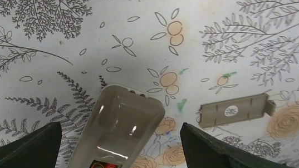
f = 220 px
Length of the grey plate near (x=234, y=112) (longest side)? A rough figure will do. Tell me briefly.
Looks like 0.06 metres.
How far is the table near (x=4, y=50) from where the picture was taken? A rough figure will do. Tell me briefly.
It's roughly 0.14 metres from the lens.
